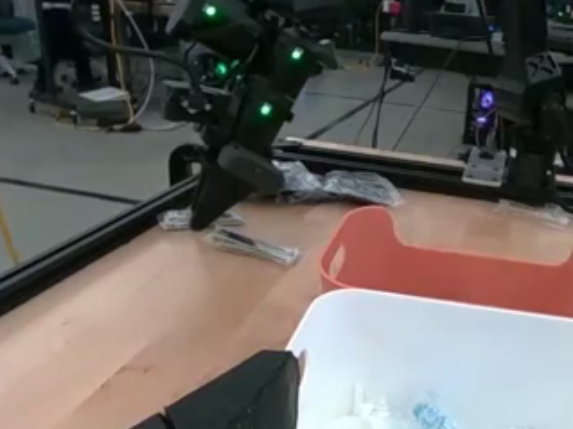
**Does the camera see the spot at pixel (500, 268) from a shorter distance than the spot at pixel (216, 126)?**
Yes

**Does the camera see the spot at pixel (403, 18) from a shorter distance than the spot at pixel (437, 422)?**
No

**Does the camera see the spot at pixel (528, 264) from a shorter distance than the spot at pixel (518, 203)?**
Yes

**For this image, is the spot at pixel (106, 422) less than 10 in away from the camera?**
No

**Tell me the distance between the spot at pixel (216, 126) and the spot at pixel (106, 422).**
About 12.1 in

